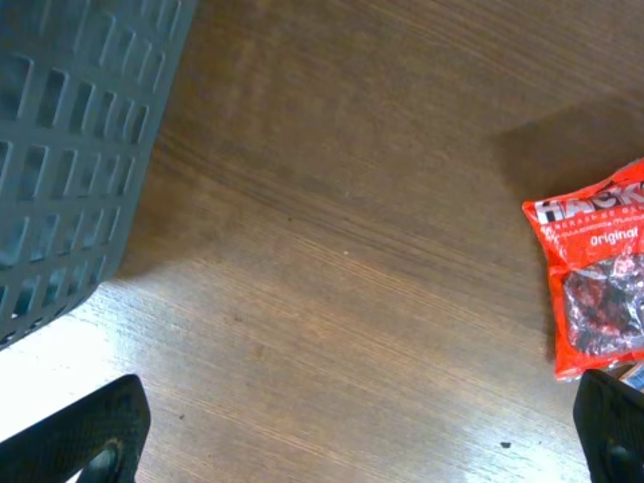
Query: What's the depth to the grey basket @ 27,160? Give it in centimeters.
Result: It's roughly 22.0cm from the lens.
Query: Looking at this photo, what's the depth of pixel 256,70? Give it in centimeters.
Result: Its depth is about 34.7cm.
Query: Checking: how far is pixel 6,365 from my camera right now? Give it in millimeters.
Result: 401mm or so.
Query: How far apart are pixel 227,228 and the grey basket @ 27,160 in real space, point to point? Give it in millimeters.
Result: I get 158mm.
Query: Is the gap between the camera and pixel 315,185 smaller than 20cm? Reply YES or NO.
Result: NO
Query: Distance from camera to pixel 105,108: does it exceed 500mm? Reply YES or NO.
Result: NO
